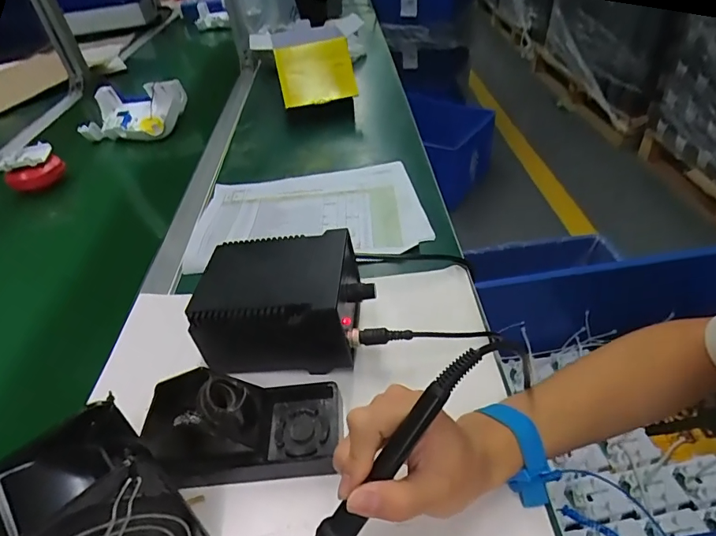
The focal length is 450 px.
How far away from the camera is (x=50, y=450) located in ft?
0.781

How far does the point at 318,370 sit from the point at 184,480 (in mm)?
141

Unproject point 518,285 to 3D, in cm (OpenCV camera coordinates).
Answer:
(26.1, 2.9, 73.2)

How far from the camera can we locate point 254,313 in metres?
0.388

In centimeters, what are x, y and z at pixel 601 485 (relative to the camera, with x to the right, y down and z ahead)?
(34.4, 30.7, 63.5)

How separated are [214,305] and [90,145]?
739 millimetres

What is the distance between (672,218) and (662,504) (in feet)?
3.756

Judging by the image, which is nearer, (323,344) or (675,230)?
(323,344)

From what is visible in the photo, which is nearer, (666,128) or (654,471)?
(654,471)

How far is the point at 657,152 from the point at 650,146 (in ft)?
0.123

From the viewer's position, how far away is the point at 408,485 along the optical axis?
0.812ft

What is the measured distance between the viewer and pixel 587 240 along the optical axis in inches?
44.50

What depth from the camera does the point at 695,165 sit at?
4.485 ft

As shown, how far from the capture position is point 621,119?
1.584m

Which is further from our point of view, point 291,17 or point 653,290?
point 291,17

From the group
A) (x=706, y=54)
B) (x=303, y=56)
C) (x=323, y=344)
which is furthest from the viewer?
(x=706, y=54)

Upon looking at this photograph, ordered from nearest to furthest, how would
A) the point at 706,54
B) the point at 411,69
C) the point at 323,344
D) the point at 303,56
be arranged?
1. the point at 323,344
2. the point at 303,56
3. the point at 706,54
4. the point at 411,69

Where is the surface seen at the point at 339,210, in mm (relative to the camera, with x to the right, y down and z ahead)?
(-26, -81, 627)

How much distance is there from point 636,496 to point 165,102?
1018mm

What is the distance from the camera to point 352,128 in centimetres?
84.5

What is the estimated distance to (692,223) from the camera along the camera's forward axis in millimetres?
1433

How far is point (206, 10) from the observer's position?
4.778 ft

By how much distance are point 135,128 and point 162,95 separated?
8.8 cm
